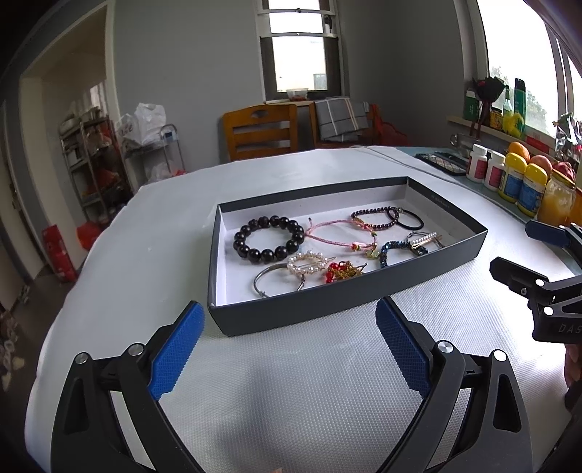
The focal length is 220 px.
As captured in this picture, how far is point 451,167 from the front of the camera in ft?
1.522

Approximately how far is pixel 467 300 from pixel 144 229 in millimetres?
470

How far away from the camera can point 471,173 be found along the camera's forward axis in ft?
1.347

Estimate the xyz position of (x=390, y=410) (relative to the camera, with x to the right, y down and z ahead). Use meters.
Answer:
(0.066, 0.113, 0.106)

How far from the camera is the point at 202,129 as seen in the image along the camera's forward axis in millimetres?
1122

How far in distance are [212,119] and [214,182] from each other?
0.897 metres

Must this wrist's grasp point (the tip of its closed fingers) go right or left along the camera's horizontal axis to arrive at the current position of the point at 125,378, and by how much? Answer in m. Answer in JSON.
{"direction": "left", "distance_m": 0.053}

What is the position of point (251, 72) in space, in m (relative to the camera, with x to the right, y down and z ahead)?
(-0.232, -0.974, 1.023)

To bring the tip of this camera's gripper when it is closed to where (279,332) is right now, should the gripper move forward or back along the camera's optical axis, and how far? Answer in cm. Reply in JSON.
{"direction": "forward", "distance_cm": 4.0}

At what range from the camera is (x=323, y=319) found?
0.177 metres

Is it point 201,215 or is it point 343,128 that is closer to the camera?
point 201,215

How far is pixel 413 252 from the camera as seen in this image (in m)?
0.229

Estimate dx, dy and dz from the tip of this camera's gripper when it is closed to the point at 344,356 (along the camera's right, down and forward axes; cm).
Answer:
(4.0, 5.1, 1.7)

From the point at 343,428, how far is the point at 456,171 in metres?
0.592

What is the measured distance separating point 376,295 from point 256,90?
1.334m

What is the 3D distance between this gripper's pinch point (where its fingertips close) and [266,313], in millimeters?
37

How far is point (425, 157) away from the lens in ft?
1.728

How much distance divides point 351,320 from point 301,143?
3.964 ft

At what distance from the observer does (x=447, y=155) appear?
1.860 ft

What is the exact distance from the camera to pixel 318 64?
1127mm

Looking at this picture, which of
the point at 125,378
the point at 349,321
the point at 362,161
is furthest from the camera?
the point at 362,161

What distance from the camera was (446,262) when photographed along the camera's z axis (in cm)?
18.7

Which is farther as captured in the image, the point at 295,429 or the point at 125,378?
the point at 295,429

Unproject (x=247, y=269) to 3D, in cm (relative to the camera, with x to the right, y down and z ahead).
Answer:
(-4.5, 3.1, 23.1)

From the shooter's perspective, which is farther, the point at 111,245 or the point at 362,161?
the point at 362,161

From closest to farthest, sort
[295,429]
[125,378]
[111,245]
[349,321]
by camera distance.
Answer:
[125,378] → [295,429] → [349,321] → [111,245]

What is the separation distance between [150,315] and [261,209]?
190mm
